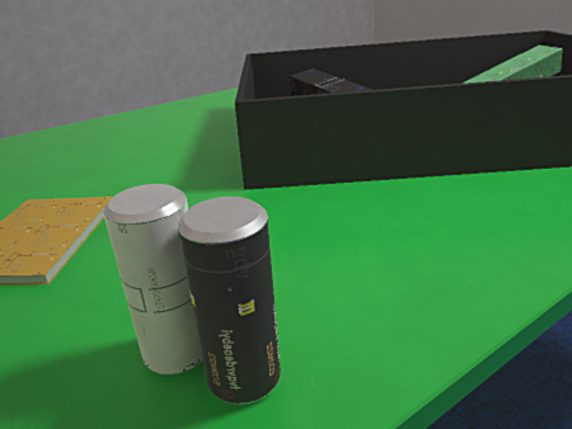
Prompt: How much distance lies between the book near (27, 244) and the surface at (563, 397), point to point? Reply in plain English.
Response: Looks like 1156 millimetres.

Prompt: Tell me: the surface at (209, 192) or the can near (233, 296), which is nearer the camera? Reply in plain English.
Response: The can near (233, 296).

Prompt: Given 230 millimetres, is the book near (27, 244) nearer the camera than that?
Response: nope

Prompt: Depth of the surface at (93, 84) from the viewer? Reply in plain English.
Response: It's about 2531 millimetres away.

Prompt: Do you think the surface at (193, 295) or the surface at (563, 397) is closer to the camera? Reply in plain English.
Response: The surface at (193, 295).

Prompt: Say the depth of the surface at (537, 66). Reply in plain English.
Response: 736 millimetres.

